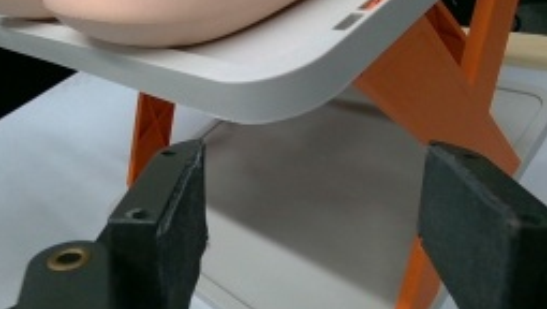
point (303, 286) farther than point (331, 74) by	5.7in
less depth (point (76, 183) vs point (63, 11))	Point (63, 11)
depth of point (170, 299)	2.9in
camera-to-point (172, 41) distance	5.4in
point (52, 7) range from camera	5.6in
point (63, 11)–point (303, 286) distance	7.4in
